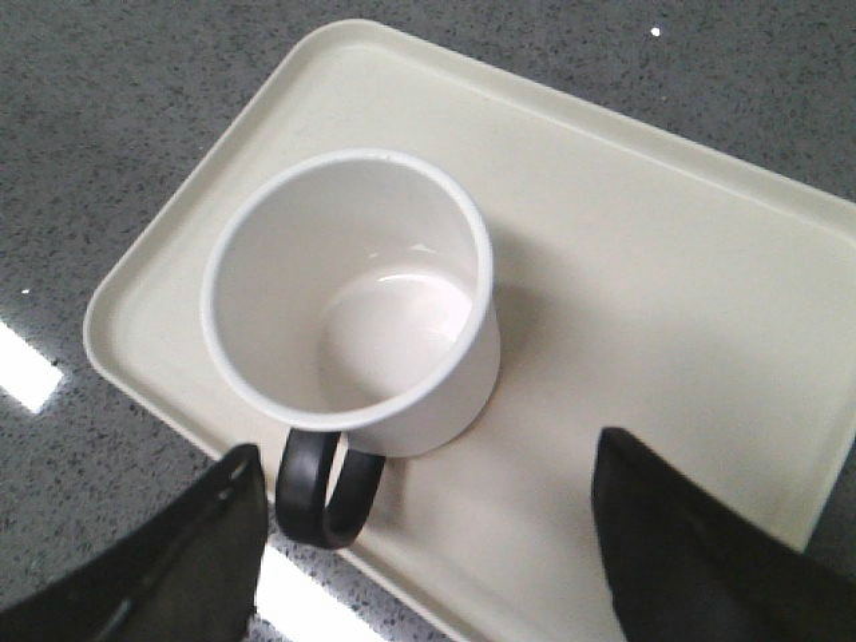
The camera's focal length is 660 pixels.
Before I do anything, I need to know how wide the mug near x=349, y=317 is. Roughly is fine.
83 millimetres

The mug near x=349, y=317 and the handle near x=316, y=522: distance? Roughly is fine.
115 millimetres

